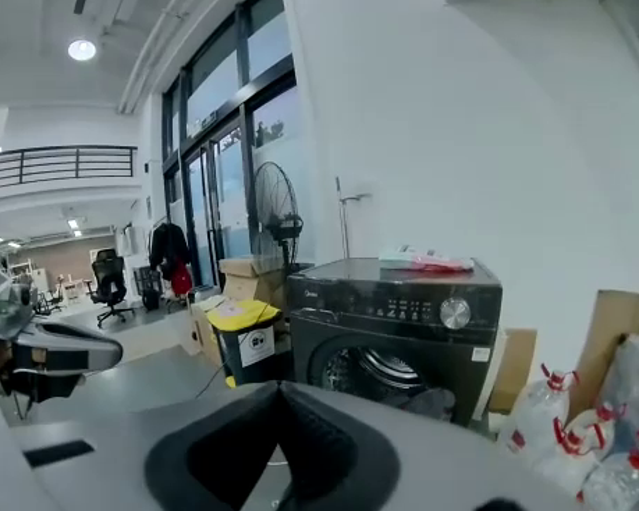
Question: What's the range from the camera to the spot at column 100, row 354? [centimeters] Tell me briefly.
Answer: The spot at column 100, row 354 lies at roughly 11.7 cm from the camera.

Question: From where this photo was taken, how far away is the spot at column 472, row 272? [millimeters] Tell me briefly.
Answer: From the lens, the spot at column 472, row 272 is about 534 mm away.

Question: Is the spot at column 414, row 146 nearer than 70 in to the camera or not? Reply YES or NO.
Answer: YES

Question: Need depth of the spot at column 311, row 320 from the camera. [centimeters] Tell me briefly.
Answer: The camera sees the spot at column 311, row 320 at a depth of 65.4 cm.

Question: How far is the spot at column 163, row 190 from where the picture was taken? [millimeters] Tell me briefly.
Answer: The distance from the camera to the spot at column 163, row 190 is 3504 mm.

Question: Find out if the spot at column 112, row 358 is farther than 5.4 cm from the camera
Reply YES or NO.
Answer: YES

